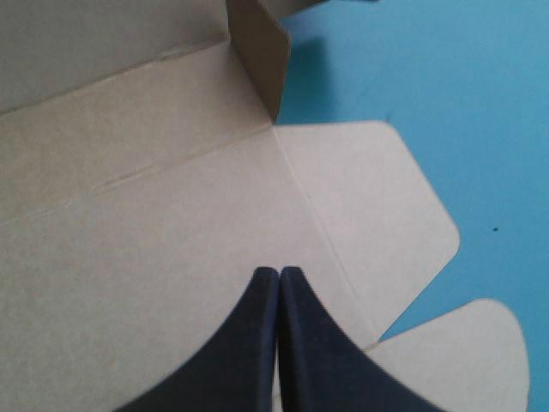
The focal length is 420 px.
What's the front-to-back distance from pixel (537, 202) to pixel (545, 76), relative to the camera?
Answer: 58 mm
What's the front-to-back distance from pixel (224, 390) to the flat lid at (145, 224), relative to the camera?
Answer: 259 mm
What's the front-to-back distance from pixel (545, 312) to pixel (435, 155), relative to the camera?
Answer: 52 mm
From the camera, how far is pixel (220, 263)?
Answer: 311 mm
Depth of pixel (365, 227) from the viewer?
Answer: 332 mm
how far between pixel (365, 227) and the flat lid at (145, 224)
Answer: 170 mm
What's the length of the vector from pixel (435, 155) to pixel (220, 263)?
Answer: 202 mm
